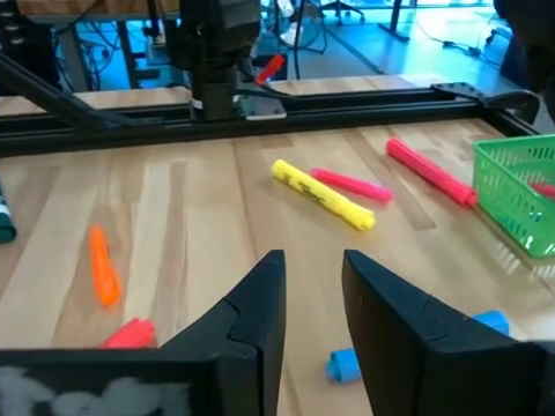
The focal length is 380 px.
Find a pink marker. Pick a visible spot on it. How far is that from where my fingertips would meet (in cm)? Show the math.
Where the fingertips would meet: at (321, 269), depth ≈ 10.9 cm
Pink marker: at (362, 188), depth ≈ 37.0 cm
Ahead = object depth - fingertip depth = 37.0 - 10.9 = 26.1 cm
Right of the fingertips ≈ 6.6 cm
Down from the fingertips ≈ -3.4 cm
Distance = √(ahead² + right² + down²) = √(26.1² + 6.6² + (-3.4)²) = 27.1 cm
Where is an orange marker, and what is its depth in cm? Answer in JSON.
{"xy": [108, 289], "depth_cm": 27.0}
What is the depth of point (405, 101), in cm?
53.9
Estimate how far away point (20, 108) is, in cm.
51.2
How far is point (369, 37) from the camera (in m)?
3.971
